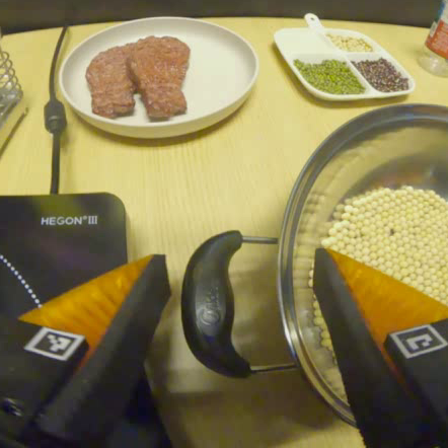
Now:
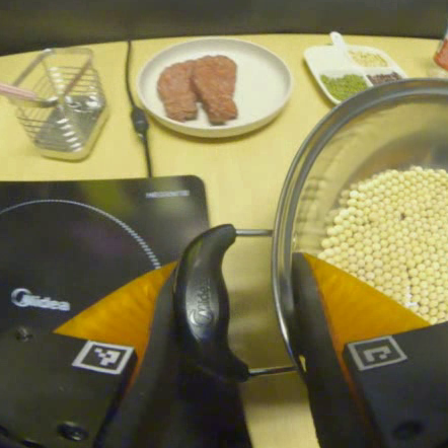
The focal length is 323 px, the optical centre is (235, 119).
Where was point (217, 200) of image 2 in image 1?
[151, 220]
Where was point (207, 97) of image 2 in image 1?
[146, 86]
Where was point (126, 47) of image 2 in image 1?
[61, 31]
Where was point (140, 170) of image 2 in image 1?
[47, 183]
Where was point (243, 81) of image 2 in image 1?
[196, 67]
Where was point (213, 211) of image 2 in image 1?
[142, 235]
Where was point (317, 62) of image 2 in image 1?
[290, 46]
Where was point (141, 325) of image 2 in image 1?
on the gripper
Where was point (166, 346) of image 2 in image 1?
on the gripper
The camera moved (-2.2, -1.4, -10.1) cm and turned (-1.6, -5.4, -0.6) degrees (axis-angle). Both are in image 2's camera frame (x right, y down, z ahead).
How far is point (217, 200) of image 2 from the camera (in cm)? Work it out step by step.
Same point in image 1: (151, 220)
Lens distortion: too large to triangulate
Depth by eye ≈ 32.3 cm
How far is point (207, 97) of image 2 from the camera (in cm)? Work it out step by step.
Same point in image 1: (146, 86)
Lens distortion: too large to triangulate
Depth by eye ≈ 42.0 cm
